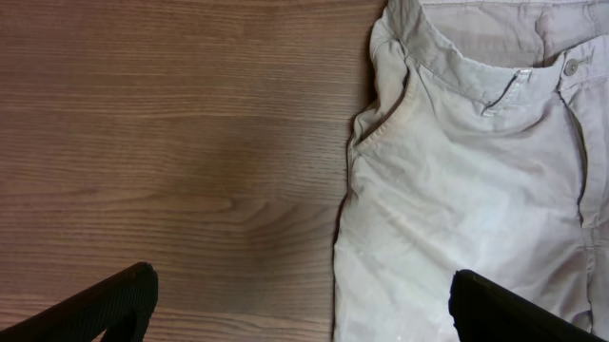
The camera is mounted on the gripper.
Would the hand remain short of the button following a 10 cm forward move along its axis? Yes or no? yes
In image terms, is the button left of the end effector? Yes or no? no
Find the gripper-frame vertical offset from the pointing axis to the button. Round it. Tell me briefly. Moving 3 cm up aligns it.
